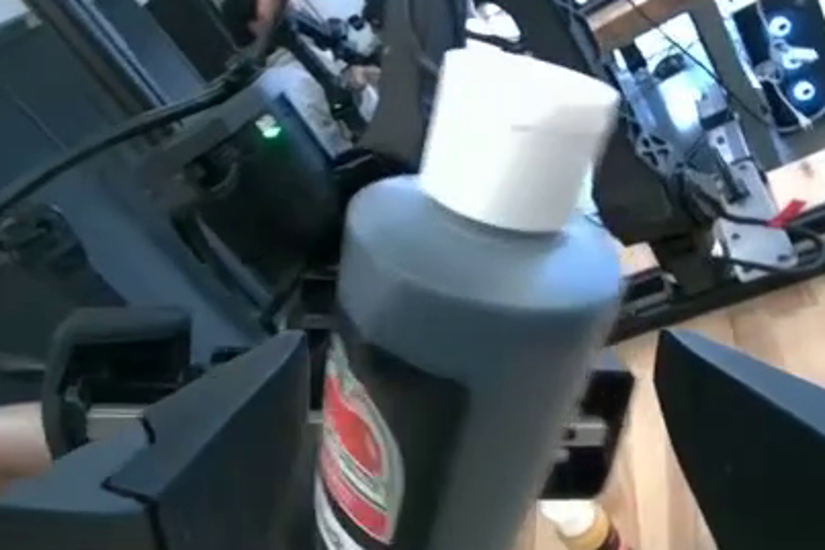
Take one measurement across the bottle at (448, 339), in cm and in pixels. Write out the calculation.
Real size ≈ 4.2 cm
Endpoints: (336, 325), (588, 358)
Apparent size = √((588 - 336)² + (358 - 325)²) = 254 px
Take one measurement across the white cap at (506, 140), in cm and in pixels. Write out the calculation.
Real size ≈ 2.6 cm
Endpoints: (430, 121), (589, 161)
Apparent size = √((589 - 430)² + (161 - 121)²) = 164 px
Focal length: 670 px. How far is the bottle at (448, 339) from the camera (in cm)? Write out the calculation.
Distance = focal length · real size / apparent size = 670 · 4.2 / 254 = 11.1 cm
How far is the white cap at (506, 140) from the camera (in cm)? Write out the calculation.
Distance = focal length · real size / apparent size = 670 · 2.6 / 164 = 10.6 cm
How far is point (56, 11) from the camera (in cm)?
55.0
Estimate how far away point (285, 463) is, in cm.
9.3
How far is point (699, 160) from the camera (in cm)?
60.4
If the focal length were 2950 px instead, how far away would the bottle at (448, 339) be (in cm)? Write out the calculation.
Distance = focal length · real size / apparent size = 2950 · 4.2 / 254 = 48.8 cm
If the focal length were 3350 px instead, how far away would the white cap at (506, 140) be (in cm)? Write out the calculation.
Distance = focal length · real size / apparent size = 3350 · 2.6 / 164 = 53.1 cm
